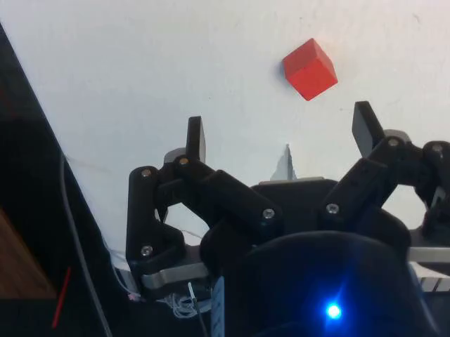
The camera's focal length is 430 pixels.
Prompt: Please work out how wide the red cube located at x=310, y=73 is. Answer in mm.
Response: 61 millimeters

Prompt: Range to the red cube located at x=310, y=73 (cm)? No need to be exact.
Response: 55 centimeters

